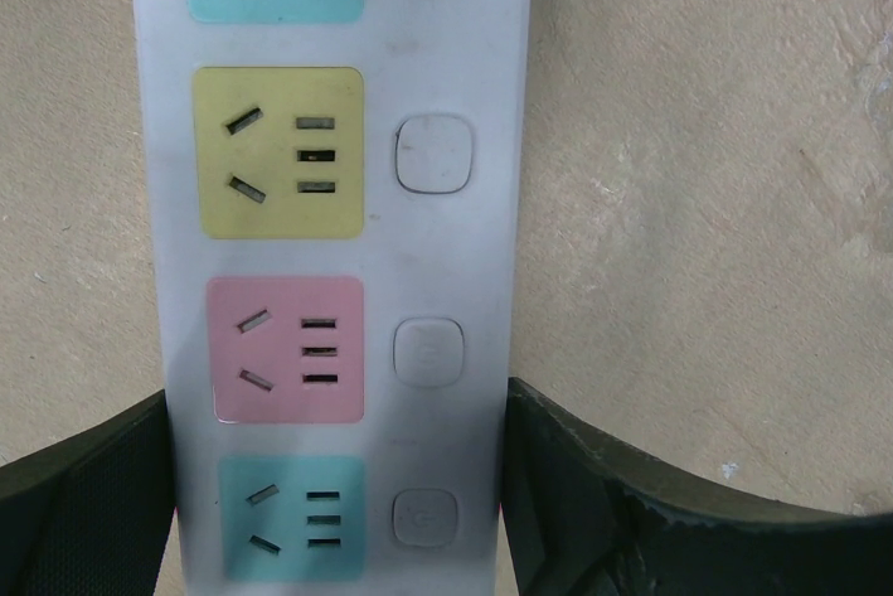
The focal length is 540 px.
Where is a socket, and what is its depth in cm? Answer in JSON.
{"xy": [290, 498], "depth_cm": 12.4}
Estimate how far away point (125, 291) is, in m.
0.146
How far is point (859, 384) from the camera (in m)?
0.155
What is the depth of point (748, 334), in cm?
15.1
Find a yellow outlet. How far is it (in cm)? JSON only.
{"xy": [278, 114], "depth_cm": 10.8}
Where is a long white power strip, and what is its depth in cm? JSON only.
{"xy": [331, 97], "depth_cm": 10.7}
